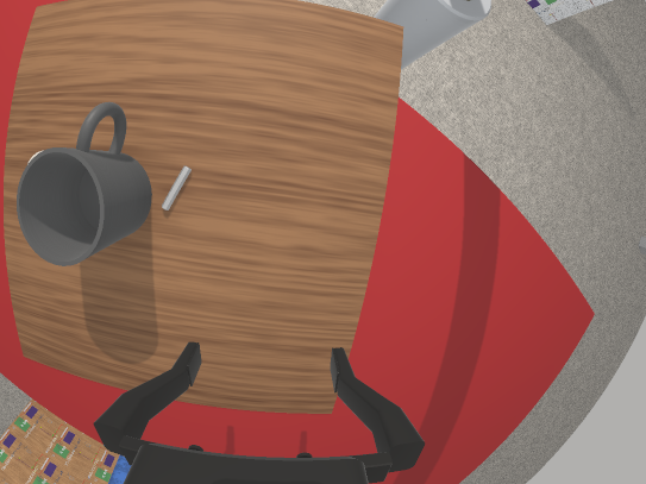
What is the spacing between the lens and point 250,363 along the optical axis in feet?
0.927

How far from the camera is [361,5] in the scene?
98.7cm

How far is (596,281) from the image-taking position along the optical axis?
1696 millimetres

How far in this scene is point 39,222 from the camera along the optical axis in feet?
0.499

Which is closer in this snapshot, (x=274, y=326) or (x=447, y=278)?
(x=274, y=326)

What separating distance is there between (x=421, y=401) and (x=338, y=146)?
0.319 m

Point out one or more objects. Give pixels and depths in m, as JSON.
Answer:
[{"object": "mug", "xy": [73, 196], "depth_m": 0.199}]

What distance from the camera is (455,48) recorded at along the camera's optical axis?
1103 millimetres

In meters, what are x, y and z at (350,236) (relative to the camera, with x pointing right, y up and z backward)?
(0.024, 0.005, -0.271)

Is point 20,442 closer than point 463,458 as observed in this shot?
No

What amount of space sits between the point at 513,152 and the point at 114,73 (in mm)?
1582

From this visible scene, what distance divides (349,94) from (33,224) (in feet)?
0.884

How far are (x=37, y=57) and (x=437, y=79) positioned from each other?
132.5 centimetres

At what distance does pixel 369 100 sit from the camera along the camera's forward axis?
9.72 inches

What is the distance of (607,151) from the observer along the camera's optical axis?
57.66 inches

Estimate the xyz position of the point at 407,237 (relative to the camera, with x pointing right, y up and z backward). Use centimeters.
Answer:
(8.0, 0.4, -28.5)

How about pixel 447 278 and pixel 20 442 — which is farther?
pixel 20 442

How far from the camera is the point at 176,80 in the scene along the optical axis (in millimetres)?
210
